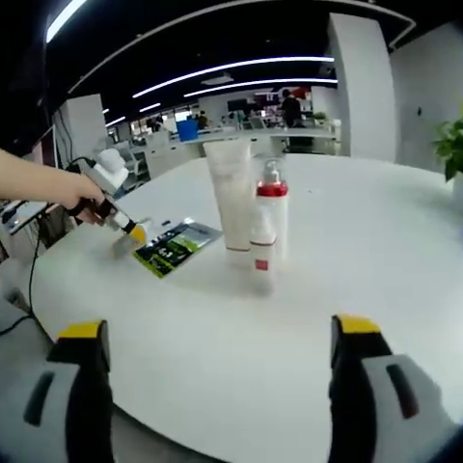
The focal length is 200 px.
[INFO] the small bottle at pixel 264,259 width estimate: 2.8cm
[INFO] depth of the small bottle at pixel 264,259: 22.4cm
